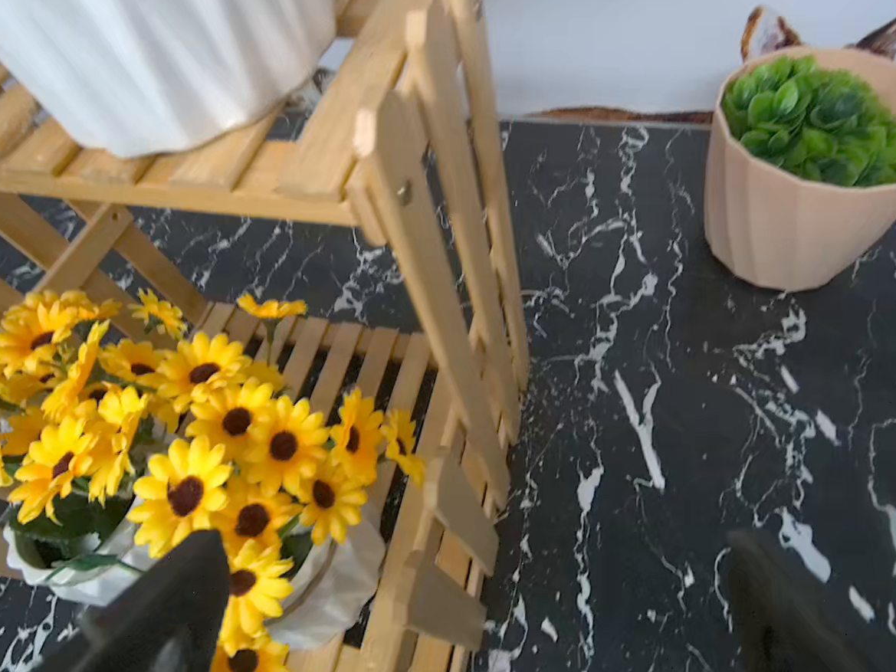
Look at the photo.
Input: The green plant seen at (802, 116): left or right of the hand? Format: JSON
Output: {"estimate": "right"}
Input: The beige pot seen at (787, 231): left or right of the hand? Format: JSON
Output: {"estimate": "right"}
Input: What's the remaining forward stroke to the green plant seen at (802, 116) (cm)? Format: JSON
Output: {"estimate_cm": 27.8}
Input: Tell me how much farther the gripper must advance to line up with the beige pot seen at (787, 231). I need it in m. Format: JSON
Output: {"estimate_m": 0.252}
